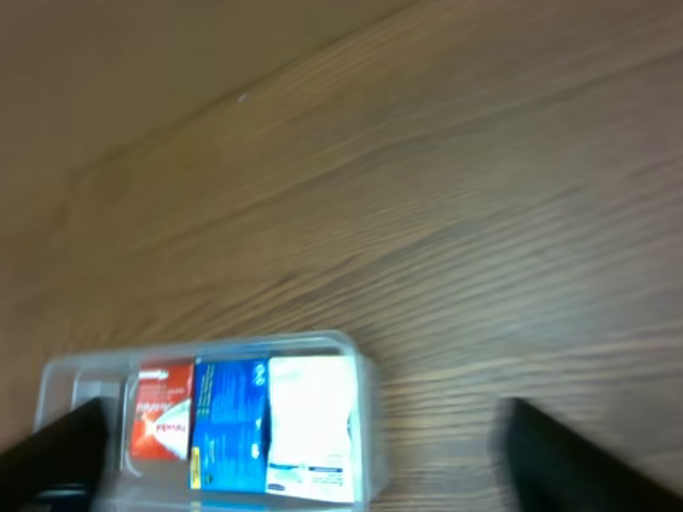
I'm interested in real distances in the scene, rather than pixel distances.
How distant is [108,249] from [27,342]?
0.178 m

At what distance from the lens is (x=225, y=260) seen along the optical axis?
498 mm

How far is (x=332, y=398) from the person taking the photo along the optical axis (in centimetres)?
36.8

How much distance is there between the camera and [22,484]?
0.197ft

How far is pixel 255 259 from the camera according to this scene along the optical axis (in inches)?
19.05

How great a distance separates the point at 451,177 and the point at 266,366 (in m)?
0.237

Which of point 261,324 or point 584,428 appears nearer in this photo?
point 584,428

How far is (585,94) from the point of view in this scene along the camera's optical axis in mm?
403

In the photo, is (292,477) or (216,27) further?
(216,27)

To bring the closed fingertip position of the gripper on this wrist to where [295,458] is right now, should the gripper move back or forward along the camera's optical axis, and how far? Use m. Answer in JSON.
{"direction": "forward", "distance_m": 0.269}

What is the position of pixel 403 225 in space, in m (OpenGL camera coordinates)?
(0.056, 0.028, -0.433)

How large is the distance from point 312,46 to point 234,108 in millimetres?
118

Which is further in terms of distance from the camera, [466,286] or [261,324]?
[261,324]

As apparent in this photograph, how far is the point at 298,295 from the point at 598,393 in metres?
0.258

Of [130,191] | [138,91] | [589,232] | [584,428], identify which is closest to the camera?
[584,428]

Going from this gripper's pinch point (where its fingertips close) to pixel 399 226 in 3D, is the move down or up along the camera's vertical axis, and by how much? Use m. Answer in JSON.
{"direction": "up", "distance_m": 0.061}

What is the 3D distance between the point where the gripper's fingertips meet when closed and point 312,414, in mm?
290

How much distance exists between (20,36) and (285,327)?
39.7 cm

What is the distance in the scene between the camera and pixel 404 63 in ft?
1.564

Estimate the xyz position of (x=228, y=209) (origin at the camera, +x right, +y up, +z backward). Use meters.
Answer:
(-0.128, 0.052, -0.514)

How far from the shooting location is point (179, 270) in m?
0.518

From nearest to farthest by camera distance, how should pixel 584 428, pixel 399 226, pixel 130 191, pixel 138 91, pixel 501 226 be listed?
pixel 584 428
pixel 501 226
pixel 399 226
pixel 138 91
pixel 130 191

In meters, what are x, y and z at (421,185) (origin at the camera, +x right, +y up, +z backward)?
(0.073, 0.065, -0.436)

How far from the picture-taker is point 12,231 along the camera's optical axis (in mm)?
665

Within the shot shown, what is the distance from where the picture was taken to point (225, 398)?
41.2 centimetres

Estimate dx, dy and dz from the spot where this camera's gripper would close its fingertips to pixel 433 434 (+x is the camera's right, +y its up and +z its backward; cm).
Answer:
(8.2, -10.9, -28.3)

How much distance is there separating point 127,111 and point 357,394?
451mm
